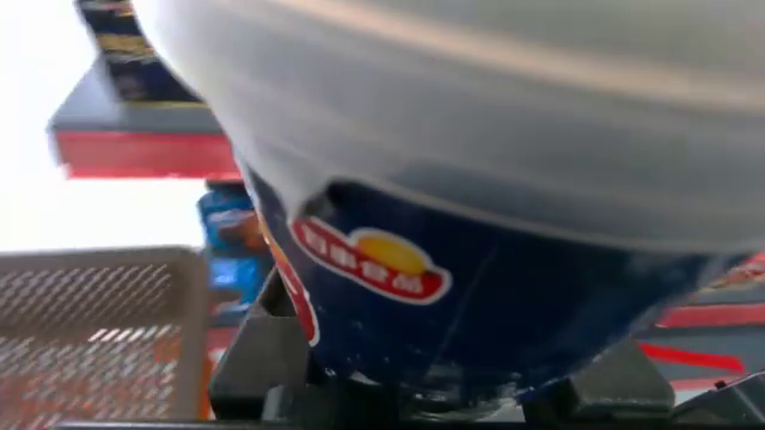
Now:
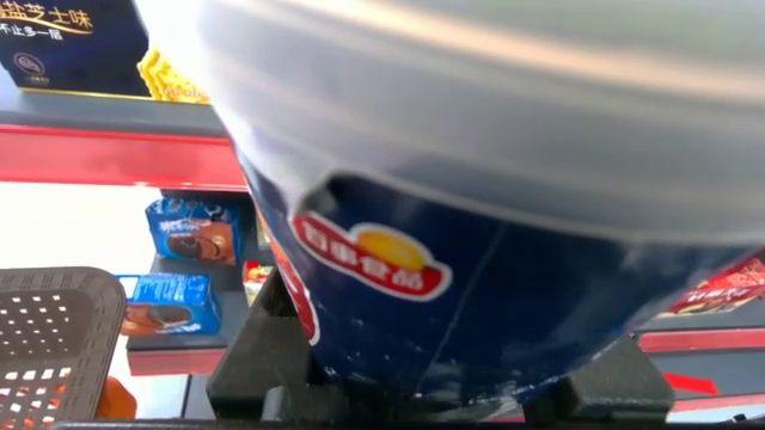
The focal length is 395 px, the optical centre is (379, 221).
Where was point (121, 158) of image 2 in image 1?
[203, 154]
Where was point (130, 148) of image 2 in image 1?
[210, 146]
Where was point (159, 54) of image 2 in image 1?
hidden
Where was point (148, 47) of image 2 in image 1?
hidden
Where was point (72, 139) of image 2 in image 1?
[166, 140]
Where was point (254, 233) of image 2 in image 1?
hidden
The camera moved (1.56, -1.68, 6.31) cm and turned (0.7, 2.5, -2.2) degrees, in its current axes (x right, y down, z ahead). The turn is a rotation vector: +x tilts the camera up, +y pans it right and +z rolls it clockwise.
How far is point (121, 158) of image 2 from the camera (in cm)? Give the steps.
Same point in image 1: (203, 154)
Lens distortion: small
With the camera's turn undone = (203, 154) rotated by (-0.7, -2.5, 2.2) degrees = (185, 150)
Parallax in x = 185 − 121 = 64 px
Pixels from centre = 185 − 379 = -194 px
Depth = (focal length × move right − pixels from centre × move ahead) / parallax = (395 × 1.56 − (-194) × 6.31) / 64 = (616.2 − (-1224.14)) / 64 = 1840.34 / 64 = 28.8 cm
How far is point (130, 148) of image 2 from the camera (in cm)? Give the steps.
Same point in image 1: (210, 146)
Lens distortion: small
With the camera's turn undone = (210, 146) rotated by (-0.7, -2.5, 2.2) degrees = (193, 143)
Parallax in x = 193 − 130 = 63 px
Pixels from centre = 193 − 379 = -186 px
Depth = (focal length × move right − pixels from centre × move ahead) / parallax = (395 × 1.56 − (-186) × 6.31) / 63 = (616.2 − (-1173.66)) / 63 = 1789.86 / 63 = 28.4 cm
